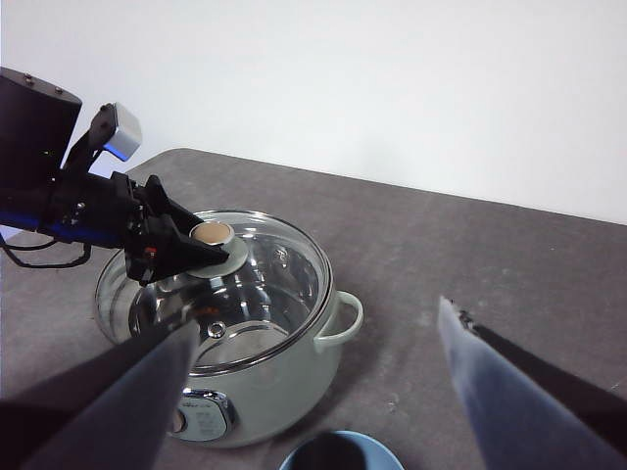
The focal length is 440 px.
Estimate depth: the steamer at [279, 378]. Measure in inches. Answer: 16.1 inches
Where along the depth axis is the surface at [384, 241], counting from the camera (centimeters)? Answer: 73.2 centimeters
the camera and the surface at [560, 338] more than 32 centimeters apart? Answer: yes
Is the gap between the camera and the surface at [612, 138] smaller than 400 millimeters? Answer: no
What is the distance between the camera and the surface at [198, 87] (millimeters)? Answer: 960 millimeters
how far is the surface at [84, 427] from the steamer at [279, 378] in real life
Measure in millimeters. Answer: 348 millimeters
